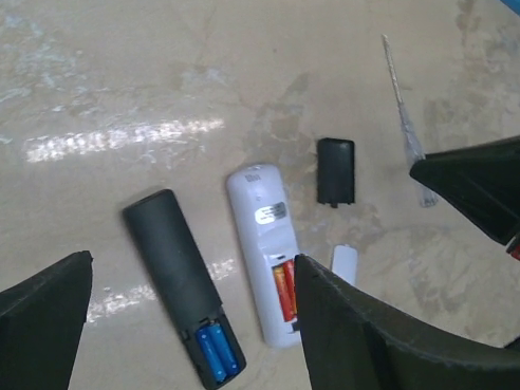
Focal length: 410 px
### Should the TCP slide left or right to align with the thin screwdriver at (424, 202)?
Right.

### Teleop check — nudging the hand 10 cm forward, would it still be short of the thin screwdriver at (424, 202)?
Yes.

